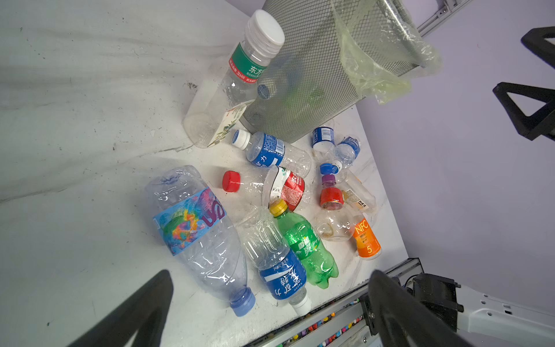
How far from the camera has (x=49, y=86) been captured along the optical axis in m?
0.237

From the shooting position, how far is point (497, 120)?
22.59 inches

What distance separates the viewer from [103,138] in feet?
0.828

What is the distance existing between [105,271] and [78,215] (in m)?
0.065

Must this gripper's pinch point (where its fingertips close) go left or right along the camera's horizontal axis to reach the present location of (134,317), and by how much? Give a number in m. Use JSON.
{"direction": "left", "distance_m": 0.048}

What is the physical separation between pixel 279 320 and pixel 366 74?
0.361m

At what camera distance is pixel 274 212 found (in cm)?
33.7

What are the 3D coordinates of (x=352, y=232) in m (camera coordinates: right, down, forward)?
(0.172, 0.125, 0.421)

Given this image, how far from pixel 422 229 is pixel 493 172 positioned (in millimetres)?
254

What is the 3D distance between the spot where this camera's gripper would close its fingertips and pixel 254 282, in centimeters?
24.6

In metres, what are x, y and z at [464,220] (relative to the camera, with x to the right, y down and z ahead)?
(0.607, 0.146, 0.613)

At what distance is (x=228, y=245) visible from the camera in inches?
10.20

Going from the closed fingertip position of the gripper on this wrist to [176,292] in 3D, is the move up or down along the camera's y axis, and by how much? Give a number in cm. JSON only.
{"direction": "down", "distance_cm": 9.1}

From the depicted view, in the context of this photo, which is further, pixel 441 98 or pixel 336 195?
pixel 441 98

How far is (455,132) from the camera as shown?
64.4 centimetres

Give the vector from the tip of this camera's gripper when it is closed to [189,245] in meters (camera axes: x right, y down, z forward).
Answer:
(-0.095, 0.029, 0.131)

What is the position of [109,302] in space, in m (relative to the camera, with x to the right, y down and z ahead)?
(-0.172, 0.131, 0.206)

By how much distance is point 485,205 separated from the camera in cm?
58.0

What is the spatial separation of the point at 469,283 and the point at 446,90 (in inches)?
23.06

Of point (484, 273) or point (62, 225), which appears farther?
point (484, 273)

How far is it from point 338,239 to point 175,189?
342 millimetres

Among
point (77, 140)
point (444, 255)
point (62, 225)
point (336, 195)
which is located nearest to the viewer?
point (62, 225)

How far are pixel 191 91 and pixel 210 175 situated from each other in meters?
0.154

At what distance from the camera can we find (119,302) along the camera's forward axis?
21.0 centimetres

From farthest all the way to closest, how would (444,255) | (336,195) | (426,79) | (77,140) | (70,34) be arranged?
(426,79), (444,255), (336,195), (70,34), (77,140)

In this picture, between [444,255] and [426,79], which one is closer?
[444,255]

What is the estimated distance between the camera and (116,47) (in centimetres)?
30.3
